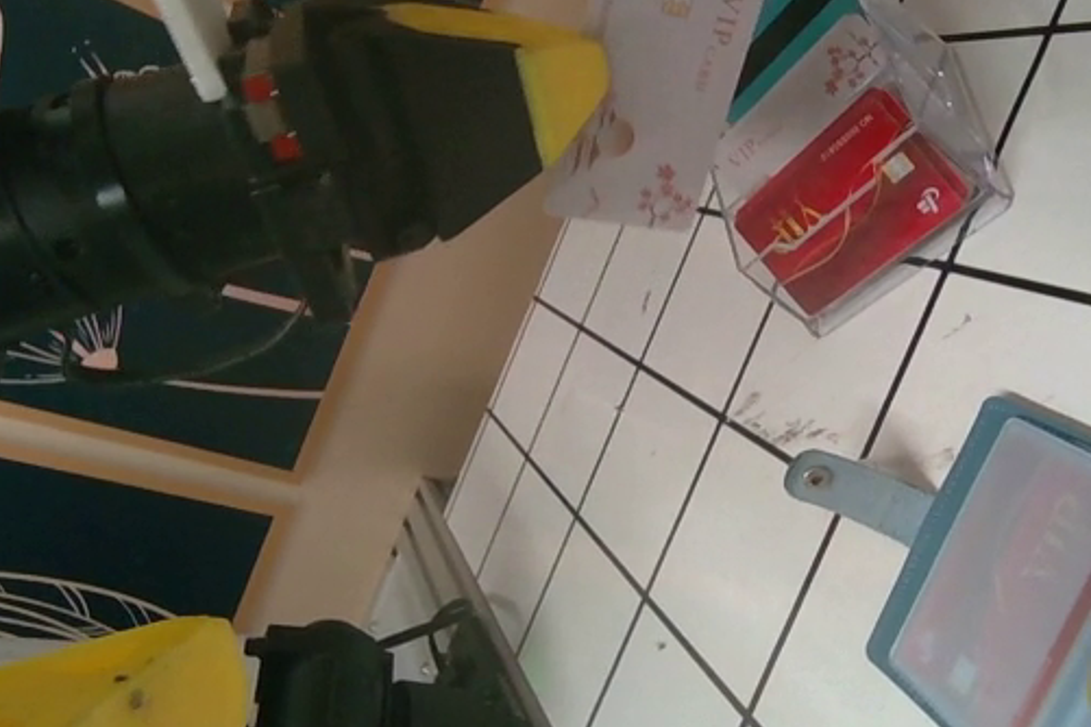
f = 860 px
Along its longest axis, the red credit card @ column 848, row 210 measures 3.3 inches.
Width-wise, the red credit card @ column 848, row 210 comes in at 2.3 inches.
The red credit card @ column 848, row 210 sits 13.7 inches from the camera.
